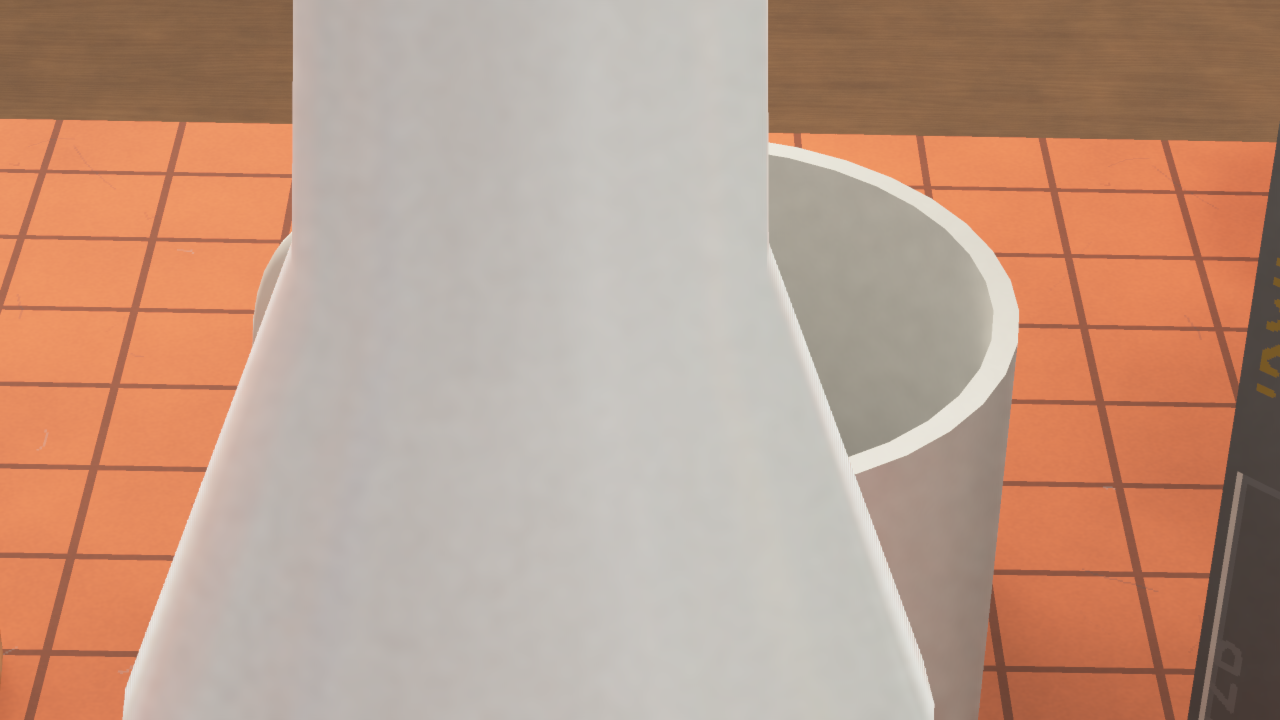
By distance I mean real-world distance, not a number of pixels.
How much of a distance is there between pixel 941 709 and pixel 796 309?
61 mm

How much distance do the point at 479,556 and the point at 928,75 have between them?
1.729 meters

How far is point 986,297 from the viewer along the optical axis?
1.191 ft

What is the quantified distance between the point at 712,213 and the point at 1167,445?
12.48 inches

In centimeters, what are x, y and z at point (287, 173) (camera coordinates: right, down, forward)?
(-6.5, -3.4, 56.5)

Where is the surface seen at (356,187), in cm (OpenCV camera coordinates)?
(-1.8, -1.1, 19.0)

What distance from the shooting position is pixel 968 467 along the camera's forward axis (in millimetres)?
345

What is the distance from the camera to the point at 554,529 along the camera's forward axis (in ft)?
0.640

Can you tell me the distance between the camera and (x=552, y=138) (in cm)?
18.4

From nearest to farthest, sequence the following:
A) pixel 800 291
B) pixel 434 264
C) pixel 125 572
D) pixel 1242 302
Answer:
pixel 434 264 < pixel 800 291 < pixel 125 572 < pixel 1242 302

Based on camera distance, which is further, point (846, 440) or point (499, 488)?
point (846, 440)

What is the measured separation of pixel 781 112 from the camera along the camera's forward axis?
6.103ft

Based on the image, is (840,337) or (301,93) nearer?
(301,93)

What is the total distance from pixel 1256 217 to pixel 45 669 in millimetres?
240

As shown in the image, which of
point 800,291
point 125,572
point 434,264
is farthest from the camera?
point 125,572

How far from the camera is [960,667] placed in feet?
1.195

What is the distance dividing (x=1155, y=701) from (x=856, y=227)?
0.099m

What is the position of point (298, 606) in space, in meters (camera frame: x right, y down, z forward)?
(-0.022, 0.016, 0.201)

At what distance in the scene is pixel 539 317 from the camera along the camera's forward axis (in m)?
0.190

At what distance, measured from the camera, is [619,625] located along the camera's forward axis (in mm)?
197

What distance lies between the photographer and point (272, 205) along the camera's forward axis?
55.6 cm

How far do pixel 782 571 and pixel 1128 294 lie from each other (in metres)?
0.342
